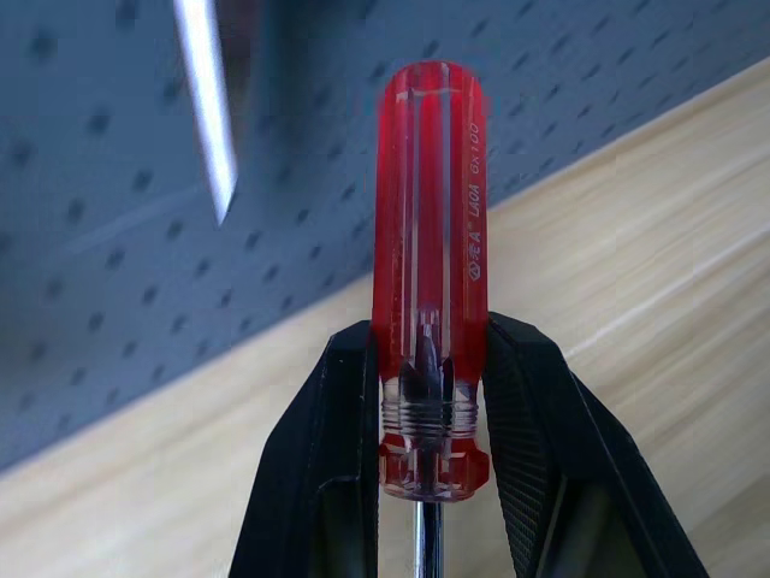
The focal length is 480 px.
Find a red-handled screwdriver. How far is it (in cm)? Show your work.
Pixel: (428, 316)
Edge pixels: (373, 319), (486, 318)
Apparent size = sqrt((486 - 373)**2 + (319 - 318)**2) = 113 px
Real size ~ 2.2 cm
Depth = focal length * real size / apparent size = 480 * 2.2 / 113 = 9.3 cm
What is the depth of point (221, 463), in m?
0.225
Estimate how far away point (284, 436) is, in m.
0.067
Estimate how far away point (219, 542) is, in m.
0.207
